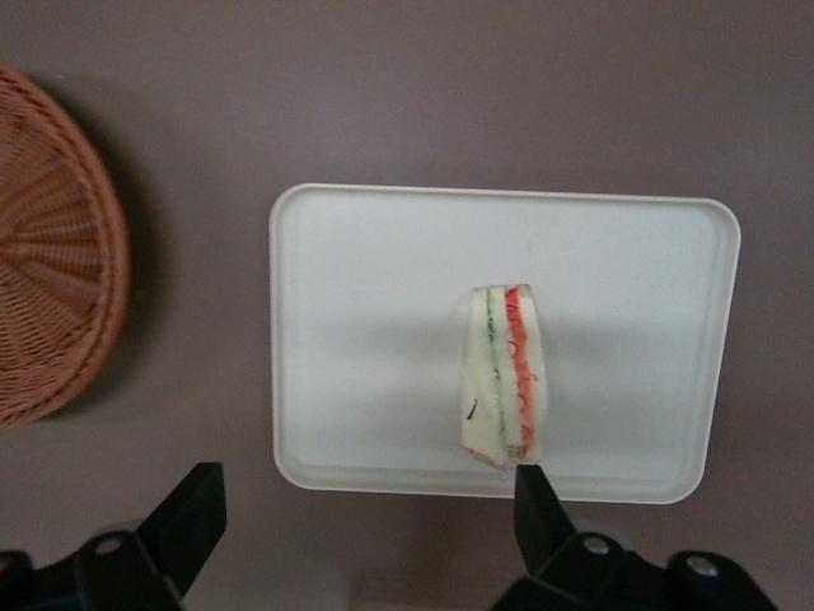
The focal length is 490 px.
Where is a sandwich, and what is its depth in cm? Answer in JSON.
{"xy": [501, 373], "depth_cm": 36.8}
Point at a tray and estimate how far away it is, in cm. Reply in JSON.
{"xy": [369, 331], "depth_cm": 42.2}
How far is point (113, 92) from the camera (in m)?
0.39
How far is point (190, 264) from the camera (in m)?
0.42
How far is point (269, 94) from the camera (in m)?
0.39
